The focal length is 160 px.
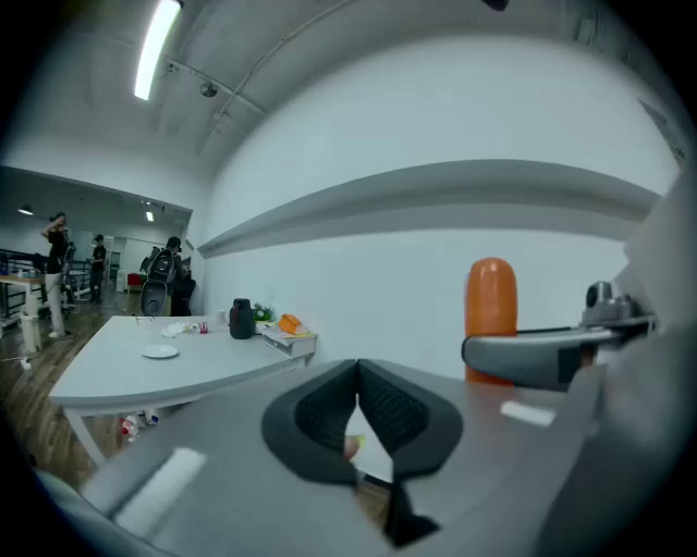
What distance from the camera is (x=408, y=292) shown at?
567 millimetres

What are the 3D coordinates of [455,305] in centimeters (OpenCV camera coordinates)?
(34.3, 8.8, 48.4)

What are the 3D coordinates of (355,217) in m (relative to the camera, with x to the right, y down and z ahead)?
(0.019, -0.278, 0.714)

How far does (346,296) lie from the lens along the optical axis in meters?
0.698

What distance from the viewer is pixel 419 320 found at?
1.771 feet

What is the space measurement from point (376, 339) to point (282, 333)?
422 millimetres

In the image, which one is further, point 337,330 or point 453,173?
point 337,330

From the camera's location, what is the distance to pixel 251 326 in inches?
31.64

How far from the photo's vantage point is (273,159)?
0.918 metres

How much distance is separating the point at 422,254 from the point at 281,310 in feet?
2.670

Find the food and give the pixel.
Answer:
[491, 314]

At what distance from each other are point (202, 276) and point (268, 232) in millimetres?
2047

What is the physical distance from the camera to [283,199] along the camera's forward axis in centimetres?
77.2

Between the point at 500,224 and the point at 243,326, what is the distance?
1.210 metres

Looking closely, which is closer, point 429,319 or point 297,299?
point 429,319

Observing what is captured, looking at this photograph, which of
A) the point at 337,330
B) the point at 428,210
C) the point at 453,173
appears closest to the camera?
the point at 453,173

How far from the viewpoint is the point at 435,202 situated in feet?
1.769

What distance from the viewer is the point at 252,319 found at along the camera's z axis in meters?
0.814
